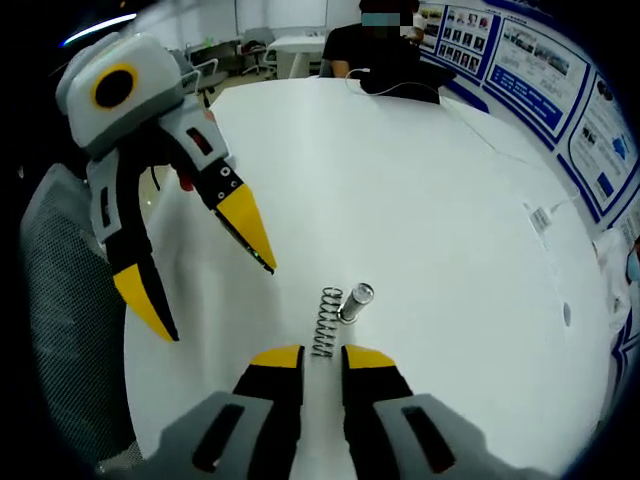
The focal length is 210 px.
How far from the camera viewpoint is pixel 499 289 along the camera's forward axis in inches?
6.57

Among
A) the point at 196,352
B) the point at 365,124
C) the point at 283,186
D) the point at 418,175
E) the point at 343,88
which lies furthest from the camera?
the point at 343,88

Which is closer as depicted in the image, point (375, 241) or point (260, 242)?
point (260, 242)

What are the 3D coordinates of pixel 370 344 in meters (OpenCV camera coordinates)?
(0.035, 0.072, 0.143)

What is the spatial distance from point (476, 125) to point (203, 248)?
65.9cm

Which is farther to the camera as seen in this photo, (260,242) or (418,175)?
(418,175)

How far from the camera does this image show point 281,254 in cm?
17.7

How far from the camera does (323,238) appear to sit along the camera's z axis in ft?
0.612

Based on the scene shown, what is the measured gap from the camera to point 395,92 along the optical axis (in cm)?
38.6

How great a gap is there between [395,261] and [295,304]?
3.66 inches

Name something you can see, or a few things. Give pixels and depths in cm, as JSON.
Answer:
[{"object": "spring", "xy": [326, 316], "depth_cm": 15.2}, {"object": "pin", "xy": [354, 299], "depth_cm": 10.3}]

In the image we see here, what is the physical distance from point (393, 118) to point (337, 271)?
0.320 metres

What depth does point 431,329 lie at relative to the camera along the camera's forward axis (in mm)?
149

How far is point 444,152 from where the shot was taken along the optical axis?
280 mm

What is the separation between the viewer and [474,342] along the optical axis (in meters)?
0.141

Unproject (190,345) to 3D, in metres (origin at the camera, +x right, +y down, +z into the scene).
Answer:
(-0.107, 0.079, 0.132)

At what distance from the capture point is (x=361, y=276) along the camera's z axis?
17.1 centimetres

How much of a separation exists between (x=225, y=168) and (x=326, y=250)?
10.7 centimetres
